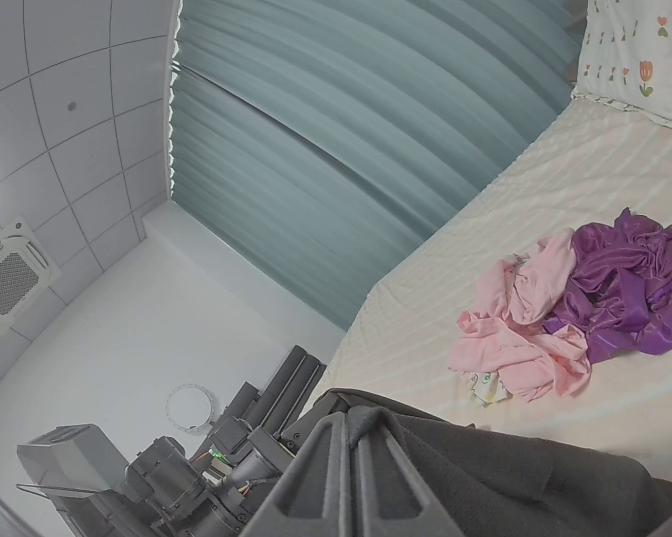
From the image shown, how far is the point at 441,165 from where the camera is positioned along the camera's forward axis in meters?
1.465

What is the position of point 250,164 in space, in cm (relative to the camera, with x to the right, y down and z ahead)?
(-72.7, -88.5, 214.3)

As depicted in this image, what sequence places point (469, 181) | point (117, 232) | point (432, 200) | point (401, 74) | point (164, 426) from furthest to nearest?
point (117, 232)
point (164, 426)
point (432, 200)
point (469, 181)
point (401, 74)

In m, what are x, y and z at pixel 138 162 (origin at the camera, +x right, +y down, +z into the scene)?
(-1.988, -1.077, 2.221)

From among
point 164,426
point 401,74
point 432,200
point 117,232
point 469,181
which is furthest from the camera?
point 117,232

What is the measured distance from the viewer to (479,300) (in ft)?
1.421

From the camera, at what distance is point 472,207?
1.128 m

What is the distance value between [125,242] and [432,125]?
11.226 ft

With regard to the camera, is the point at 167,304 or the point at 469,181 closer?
the point at 469,181

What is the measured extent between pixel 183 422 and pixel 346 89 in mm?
3185

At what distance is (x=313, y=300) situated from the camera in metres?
3.044

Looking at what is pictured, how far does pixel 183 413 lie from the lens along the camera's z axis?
7.507ft

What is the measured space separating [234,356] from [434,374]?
8.816 ft

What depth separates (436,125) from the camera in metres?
1.331

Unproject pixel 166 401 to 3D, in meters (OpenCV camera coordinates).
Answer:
(-1.749, 1.345, 2.280)

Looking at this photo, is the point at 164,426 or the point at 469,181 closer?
the point at 469,181

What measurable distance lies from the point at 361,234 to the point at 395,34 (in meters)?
1.382

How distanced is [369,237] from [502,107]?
128.4cm

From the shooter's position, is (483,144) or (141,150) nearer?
(483,144)

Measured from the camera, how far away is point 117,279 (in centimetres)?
264.7

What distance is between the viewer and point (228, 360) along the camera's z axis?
2.730m

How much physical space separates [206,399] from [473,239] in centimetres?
283.0

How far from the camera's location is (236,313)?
3.009 m
